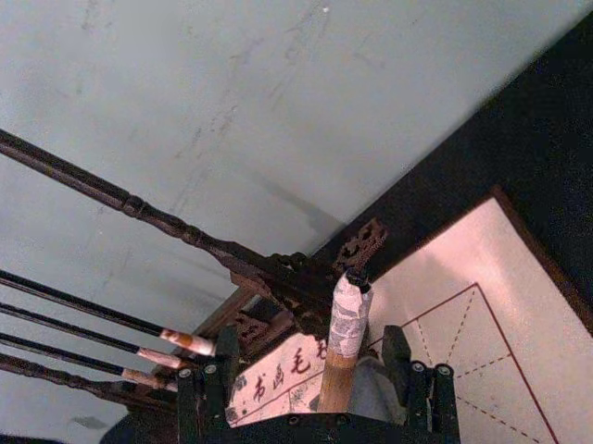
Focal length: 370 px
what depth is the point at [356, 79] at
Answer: Approx. 0.299 m
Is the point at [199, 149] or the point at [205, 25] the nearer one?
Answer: The point at [205, 25]
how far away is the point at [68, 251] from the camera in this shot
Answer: Approx. 0.422 m
